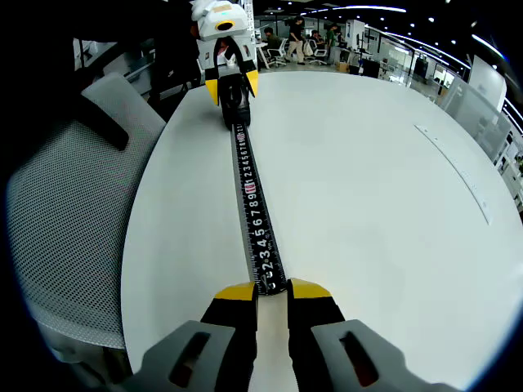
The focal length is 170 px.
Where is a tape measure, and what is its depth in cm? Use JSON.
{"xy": [255, 220], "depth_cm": 15.6}
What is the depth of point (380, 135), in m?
0.247
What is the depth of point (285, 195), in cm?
18.2
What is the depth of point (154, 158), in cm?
24.7
